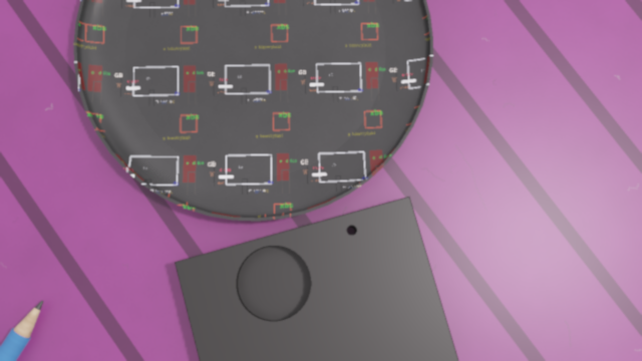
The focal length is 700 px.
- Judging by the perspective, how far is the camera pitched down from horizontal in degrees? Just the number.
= 82
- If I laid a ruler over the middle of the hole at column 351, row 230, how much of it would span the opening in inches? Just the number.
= 0.2
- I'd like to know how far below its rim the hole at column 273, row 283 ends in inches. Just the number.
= 0.4
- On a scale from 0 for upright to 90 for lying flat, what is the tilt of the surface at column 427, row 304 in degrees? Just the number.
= 90
